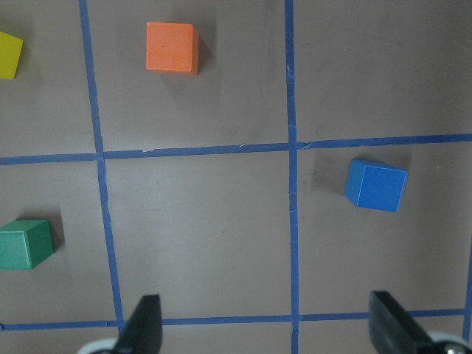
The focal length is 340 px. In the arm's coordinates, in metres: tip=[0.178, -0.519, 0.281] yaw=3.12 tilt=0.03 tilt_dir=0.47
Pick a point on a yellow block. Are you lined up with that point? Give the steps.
Yellow block: at (10, 44)
Going straight down, the gripper lands at: (252, 194)
Gap right in the picture ≈ -0.276 m
Gap up in the picture ≈ 0.187 m
Picture right, in the arm's axes = (cos(yaw), sin(yaw)) = (cos(3.12), sin(3.12)) = (-1.000, 0.022)
Picture up, in the arm's axes = (-sin(yaw), cos(yaw)) = (-0.022, -1.000)
Move = gap right · picture right + gap up · picture up = -0.276 · (-1.000, 0.022) + 0.187 · (-0.022, -1.000) = (0.272, -0.193) m
Goal = tip + move = (0.178, -0.519) + (0.272, -0.193) = (0.450, -0.712) m
Length of the move = √(0.272² + (-0.193)²) = 0.334 m
Lined up (within 0.02 m)? 0.334 ≥ 0.02, so no
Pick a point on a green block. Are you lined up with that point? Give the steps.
Green block: at (25, 239)
Going straight down, the gripper lands at: (252, 194)
Gap right in the picture ≈ -0.273 m
Gap up in the picture ≈ -0.041 m
Picture right, in the arm's axes = (cos(yaw), sin(yaw)) = (cos(3.12), sin(3.12)) = (-1.000, 0.022)
Picture up, in the arm's axes = (-sin(yaw), cos(yaw)) = (-0.022, -1.000)
Move = gap right · picture right + gap up · picture up = -0.273 · (-1.000, 0.022) + (-0.041) · (-0.022, -1.000) = (0.274, 0.035) m
Goal = tip + move = (0.178, -0.519) + (0.274, 0.035) = (0.452, -0.484) m
Length of the move = √(0.274² + 0.035²) = 0.276 m
Lined up (within 0.02 m)? 0.276 ≥ 0.02, so no
